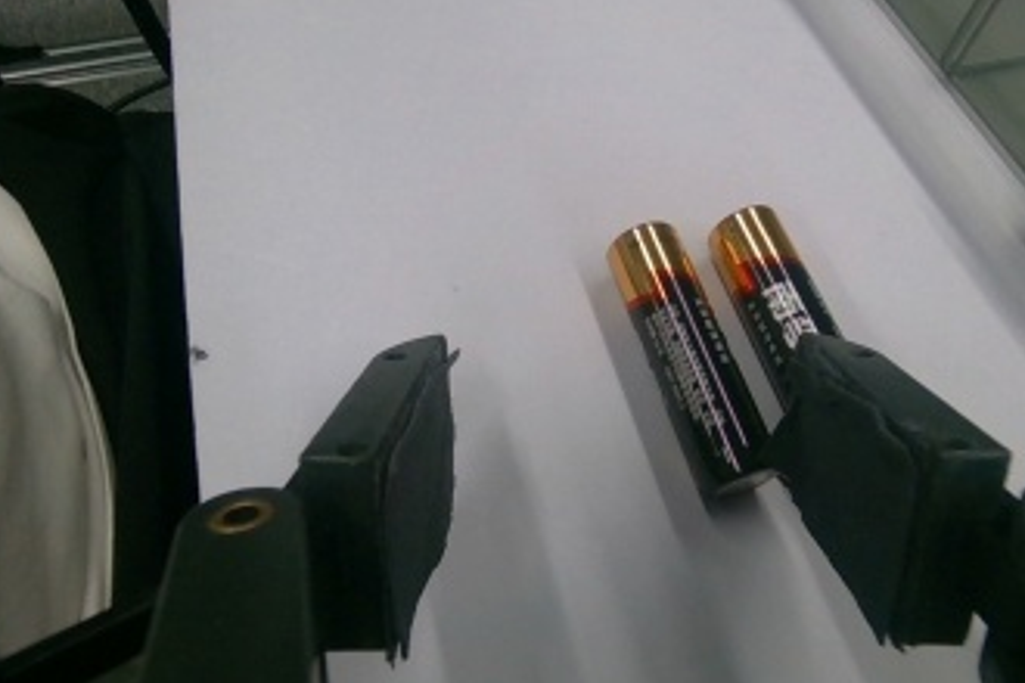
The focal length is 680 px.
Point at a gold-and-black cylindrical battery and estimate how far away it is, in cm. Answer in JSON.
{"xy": [700, 380], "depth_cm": 11.2}
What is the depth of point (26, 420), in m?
0.153
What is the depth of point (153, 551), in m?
0.152
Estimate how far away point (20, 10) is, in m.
1.191
